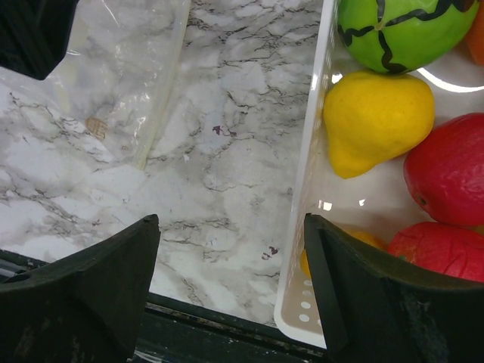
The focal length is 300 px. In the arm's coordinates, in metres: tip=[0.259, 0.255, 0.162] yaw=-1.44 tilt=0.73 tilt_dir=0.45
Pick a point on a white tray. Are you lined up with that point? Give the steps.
White tray: pixel (372, 202)
Spot straight below the gripper: (280, 175)
Offset right in the picture ≈ 0.084 m
Offset up in the picture ≈ -0.022 m
Picture right, in the arm's axes = (cos(yaw), sin(yaw)) = (cos(-1.44), sin(-1.44)) = (0.130, -0.991)
Picture up, in the arm's axes = (-sin(yaw), cos(yaw)) = (0.991, 0.130)
Move = offset right · picture right + offset up · picture up = 0.084 · (0.130, -0.991) + (-0.022) · (0.991, 0.130) = (-0.011, -0.086) m
Target = tip + move = (0.259, 0.255) + (-0.011, -0.086) = (0.248, 0.169) m
Length of the move = √((-0.011)² + (-0.086)²) = 0.087 m
Lined up (within 0.02 m)? 0.087 ≥ 0.02, so no
